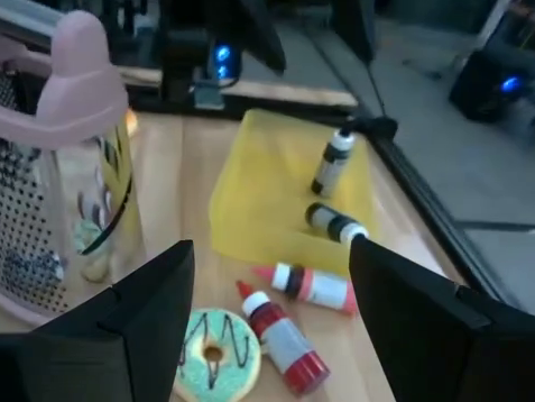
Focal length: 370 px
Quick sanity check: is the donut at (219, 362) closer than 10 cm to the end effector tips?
no

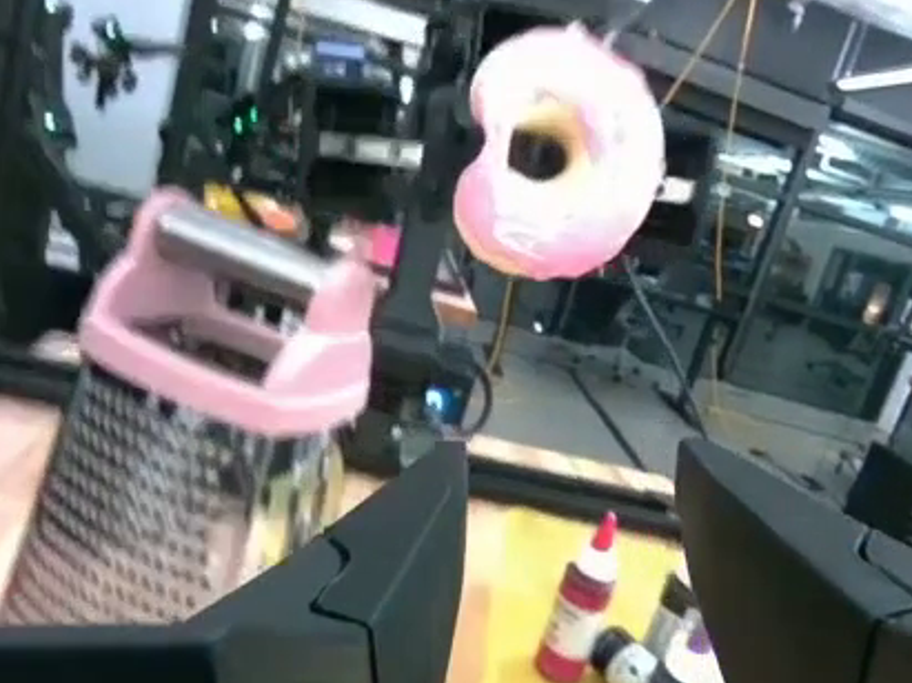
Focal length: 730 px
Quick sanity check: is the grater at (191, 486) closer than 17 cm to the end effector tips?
no

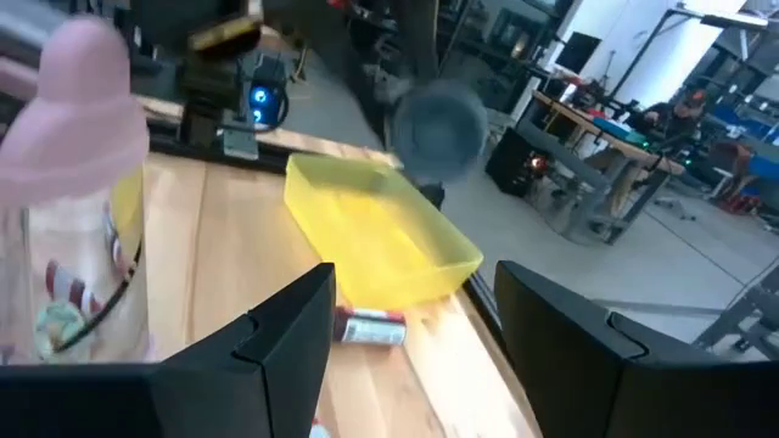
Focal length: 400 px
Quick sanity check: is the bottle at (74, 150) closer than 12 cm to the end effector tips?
no

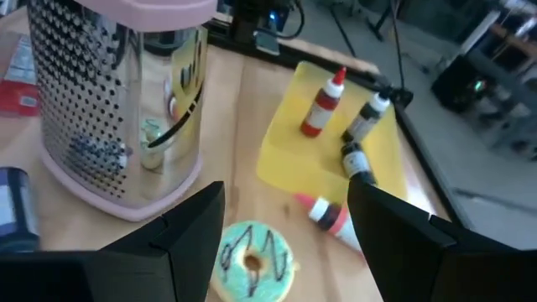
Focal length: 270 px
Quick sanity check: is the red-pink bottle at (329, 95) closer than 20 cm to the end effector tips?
no

